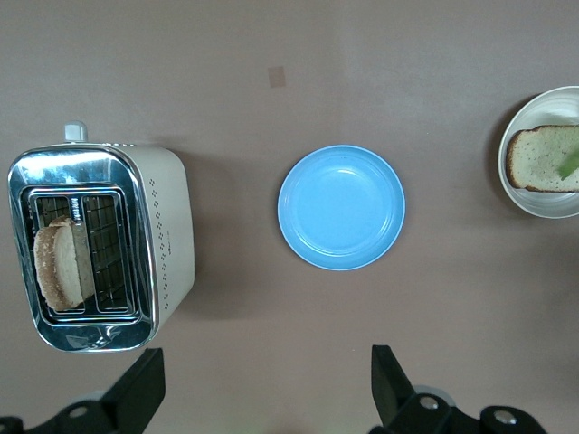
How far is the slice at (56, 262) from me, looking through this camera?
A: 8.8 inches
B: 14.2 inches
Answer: B
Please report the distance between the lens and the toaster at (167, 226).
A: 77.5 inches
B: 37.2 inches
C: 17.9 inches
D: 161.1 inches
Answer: C
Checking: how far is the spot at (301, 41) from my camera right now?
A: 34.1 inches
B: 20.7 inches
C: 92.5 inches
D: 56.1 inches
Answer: B
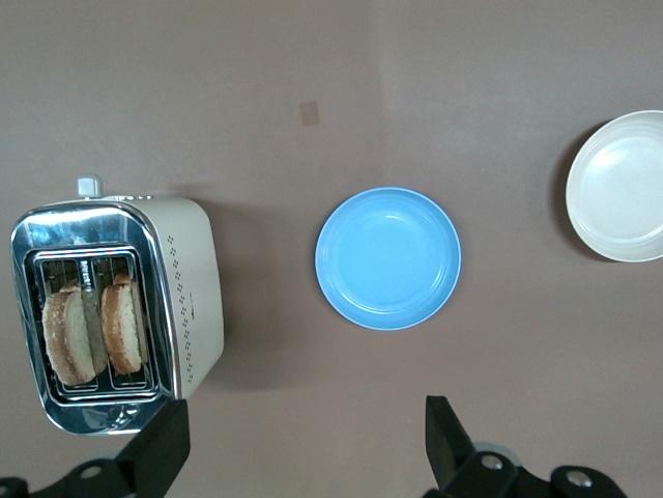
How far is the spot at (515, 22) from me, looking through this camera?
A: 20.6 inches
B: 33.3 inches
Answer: A
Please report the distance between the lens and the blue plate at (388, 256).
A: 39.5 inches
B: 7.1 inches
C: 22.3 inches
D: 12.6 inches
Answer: C
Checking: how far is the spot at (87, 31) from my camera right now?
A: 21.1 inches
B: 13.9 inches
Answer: A
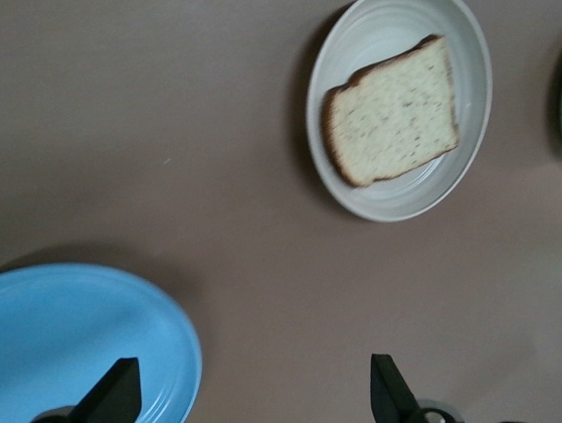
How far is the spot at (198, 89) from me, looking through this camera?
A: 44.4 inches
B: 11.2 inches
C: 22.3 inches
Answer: B
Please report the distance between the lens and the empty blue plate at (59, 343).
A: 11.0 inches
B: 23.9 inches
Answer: A
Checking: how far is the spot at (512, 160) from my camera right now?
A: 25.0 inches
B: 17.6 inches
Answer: B
